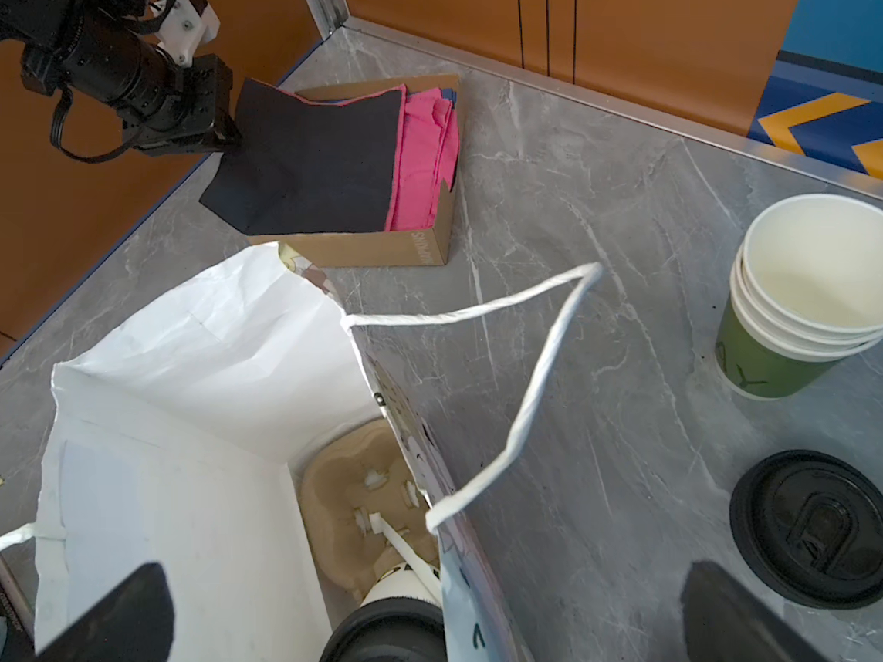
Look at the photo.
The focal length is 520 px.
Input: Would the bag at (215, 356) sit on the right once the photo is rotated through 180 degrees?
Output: Yes.
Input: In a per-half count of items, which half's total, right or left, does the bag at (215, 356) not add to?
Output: Right.
